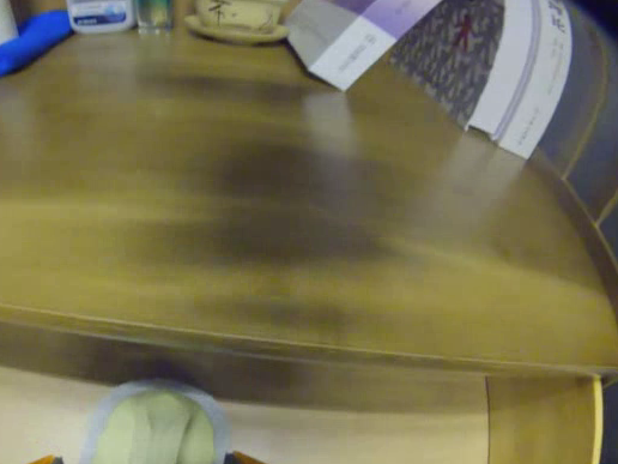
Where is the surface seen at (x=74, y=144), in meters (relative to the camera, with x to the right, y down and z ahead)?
(-0.095, -0.049, 0.142)

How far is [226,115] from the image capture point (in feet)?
0.602

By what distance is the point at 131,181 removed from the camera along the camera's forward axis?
13.1 centimetres

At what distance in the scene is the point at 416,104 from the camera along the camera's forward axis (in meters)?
0.275

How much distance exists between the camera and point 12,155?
130mm

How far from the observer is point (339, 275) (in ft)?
0.405

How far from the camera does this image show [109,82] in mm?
196

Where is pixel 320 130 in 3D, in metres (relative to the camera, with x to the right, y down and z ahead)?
(0.010, -0.059, 0.194)

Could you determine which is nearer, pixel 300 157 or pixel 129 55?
pixel 300 157

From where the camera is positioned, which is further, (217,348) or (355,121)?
(355,121)

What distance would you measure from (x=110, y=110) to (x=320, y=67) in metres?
0.140

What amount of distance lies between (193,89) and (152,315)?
0.535ft

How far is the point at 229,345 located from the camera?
0.099 metres

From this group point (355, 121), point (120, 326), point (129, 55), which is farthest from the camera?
point (129, 55)

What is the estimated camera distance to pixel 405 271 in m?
0.134

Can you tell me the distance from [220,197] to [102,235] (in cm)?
4.5

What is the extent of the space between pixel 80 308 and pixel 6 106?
0.170 meters

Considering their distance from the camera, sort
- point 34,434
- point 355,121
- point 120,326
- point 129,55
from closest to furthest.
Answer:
point 120,326
point 34,434
point 355,121
point 129,55

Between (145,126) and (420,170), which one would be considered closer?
(145,126)

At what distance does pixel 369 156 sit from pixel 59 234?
14.3cm

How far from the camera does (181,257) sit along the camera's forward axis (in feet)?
0.364

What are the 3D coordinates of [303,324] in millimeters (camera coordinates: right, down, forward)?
(-1, 29, 107)

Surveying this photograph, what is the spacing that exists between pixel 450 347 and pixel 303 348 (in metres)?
0.054
